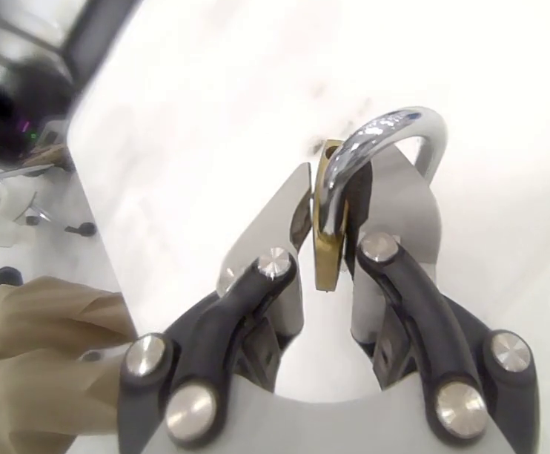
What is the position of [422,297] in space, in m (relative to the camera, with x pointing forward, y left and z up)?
(0.074, -0.031, -0.015)

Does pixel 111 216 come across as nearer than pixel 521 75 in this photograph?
No

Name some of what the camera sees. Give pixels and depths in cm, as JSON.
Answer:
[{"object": "brass padlock", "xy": [327, 248], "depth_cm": 10.7}]

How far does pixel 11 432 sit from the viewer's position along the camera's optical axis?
60.4cm

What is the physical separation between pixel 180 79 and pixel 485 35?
0.237 m

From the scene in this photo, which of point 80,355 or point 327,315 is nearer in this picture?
point 327,315

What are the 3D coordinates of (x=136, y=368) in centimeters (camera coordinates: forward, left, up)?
(7.9, 2.7, -2.8)

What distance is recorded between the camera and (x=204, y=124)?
26.1cm

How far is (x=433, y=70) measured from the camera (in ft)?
0.498

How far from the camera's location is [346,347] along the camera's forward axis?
16.4 centimetres

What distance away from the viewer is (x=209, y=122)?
258mm

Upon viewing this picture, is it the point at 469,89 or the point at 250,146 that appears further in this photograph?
the point at 250,146

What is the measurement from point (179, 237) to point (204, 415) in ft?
0.624

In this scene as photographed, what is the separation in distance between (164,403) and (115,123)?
33.1 cm

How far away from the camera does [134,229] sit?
0.960 ft

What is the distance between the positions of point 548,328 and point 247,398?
0.106 meters

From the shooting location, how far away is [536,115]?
121 mm

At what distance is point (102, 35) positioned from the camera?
1011 millimetres
